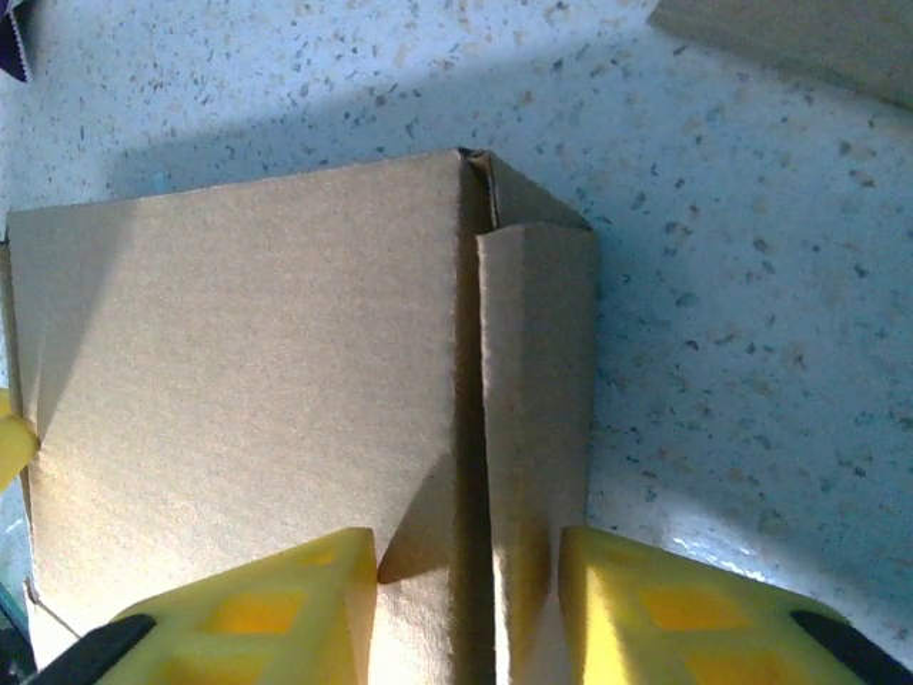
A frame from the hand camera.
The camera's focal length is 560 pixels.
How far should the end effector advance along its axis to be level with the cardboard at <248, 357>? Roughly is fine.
39 mm

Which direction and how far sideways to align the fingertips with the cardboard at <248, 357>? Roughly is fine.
left by 47 mm

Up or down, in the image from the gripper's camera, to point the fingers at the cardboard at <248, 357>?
up

